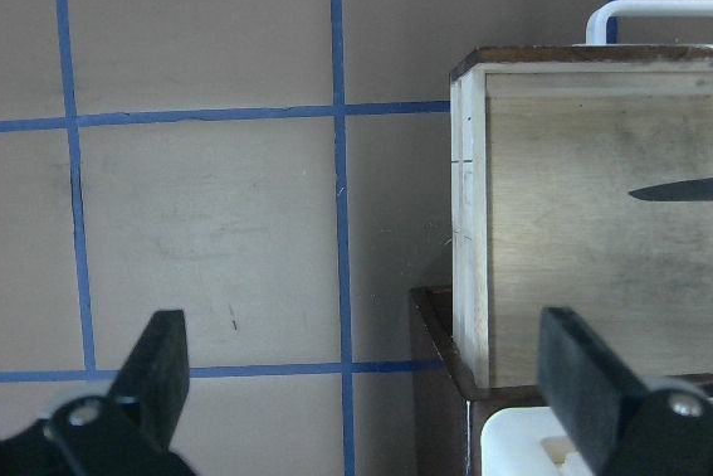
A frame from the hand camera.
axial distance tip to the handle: 238 mm
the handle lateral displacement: right 173 mm
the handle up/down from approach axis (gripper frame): up 97 mm
